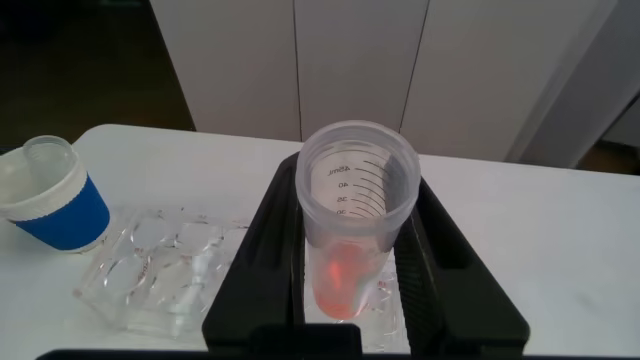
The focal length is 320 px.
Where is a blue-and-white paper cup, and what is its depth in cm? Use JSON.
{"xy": [55, 195], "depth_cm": 26.5}
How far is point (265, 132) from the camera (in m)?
1.296
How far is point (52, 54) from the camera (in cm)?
226.5
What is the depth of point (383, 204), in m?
0.114
